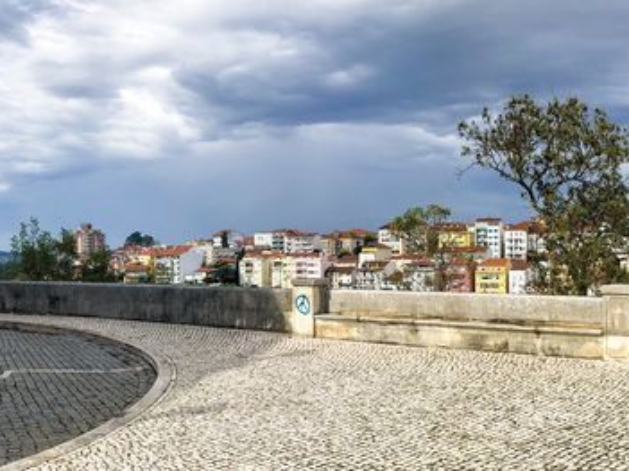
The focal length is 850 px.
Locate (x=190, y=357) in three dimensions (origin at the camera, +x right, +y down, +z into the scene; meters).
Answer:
(-1.86, 1.83, 12.63)

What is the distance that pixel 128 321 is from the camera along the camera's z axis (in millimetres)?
18157

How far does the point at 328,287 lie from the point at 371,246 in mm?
40337

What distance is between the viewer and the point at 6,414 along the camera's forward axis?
28.4ft

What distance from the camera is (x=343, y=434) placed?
751 cm

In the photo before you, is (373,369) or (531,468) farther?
(373,369)

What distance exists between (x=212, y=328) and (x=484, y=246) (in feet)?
44.5

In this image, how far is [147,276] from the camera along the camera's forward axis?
35.2m

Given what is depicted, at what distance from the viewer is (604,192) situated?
19642mm

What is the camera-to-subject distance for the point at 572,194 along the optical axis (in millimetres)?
19857

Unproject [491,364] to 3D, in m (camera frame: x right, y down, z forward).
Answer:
(2.35, 1.72, 11.50)

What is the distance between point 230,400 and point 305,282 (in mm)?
5880

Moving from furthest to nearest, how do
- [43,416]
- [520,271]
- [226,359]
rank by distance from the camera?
[520,271] → [226,359] → [43,416]

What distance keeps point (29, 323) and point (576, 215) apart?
12.3 m

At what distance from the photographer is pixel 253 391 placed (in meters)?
9.66

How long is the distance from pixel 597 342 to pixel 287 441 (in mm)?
6211

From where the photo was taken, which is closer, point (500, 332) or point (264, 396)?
point (264, 396)

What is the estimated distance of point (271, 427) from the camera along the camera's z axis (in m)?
7.82

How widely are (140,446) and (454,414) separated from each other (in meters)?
3.07

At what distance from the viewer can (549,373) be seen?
35.3 feet

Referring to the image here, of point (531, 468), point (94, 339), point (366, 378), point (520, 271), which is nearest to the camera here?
point (531, 468)

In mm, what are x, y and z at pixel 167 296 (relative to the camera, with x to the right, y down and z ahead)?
(-3081, 1279, 17576)

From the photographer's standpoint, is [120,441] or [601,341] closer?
[120,441]
